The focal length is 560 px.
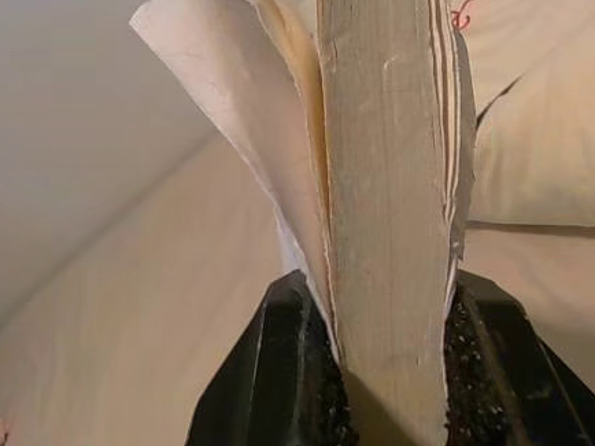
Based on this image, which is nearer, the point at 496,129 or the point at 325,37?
the point at 325,37

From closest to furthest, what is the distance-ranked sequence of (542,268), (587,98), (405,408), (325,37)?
(405,408) < (325,37) < (587,98) < (542,268)

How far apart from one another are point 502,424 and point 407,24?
0.216ft

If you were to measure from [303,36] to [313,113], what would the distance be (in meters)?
0.016

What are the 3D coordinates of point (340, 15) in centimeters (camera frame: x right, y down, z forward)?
(0.7, -3.5, 9.6)

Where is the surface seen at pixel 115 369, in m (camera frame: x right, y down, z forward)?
(-0.257, 0.209, 0.800)

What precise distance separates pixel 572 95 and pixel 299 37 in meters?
0.283

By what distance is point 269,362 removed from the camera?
69 mm

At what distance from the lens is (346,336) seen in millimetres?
77

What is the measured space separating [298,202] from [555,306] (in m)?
0.335

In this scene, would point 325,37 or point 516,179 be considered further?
point 516,179

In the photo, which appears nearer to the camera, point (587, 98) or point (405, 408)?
point (405, 408)

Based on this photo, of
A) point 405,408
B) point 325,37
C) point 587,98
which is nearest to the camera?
point 405,408

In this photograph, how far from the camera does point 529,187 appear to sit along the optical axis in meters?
0.357

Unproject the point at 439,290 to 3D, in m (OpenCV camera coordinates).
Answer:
(0.020, 0.010, 0.078)

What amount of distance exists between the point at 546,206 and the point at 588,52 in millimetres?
96

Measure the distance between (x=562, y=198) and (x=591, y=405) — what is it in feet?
1.022

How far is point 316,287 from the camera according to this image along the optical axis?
0.269 ft

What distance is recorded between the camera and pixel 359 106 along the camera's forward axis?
91 millimetres

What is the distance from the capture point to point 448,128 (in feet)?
0.287

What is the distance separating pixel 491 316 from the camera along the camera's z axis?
0.245 feet

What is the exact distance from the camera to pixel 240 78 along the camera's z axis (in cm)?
9.5

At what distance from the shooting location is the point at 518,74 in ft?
1.440
